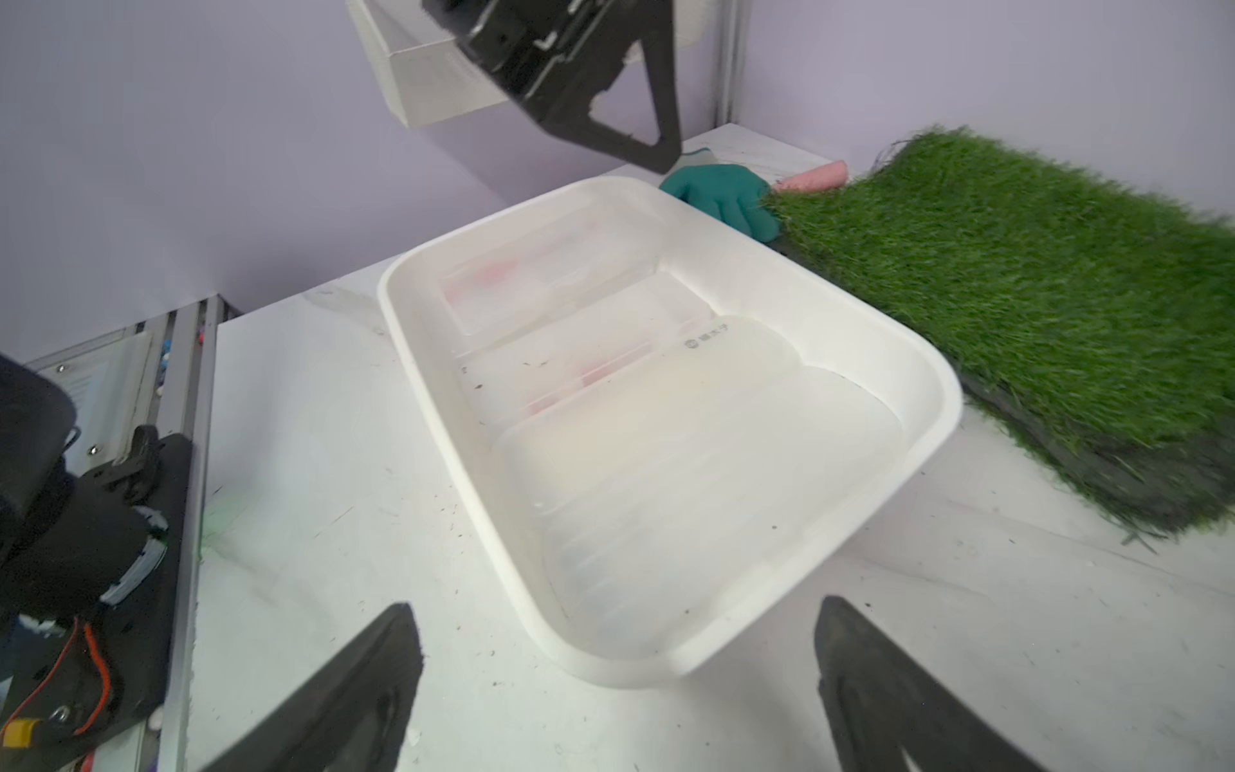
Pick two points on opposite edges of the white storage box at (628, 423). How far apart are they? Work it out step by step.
Actual size ≈ 25.3 cm
Edge pixels: (464, 501), (873, 309)
Size in the image = √((873 − 464)² + (501 − 309)²) = 452 px
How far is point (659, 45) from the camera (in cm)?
16.7
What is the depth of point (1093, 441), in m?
0.250
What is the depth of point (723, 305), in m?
0.350
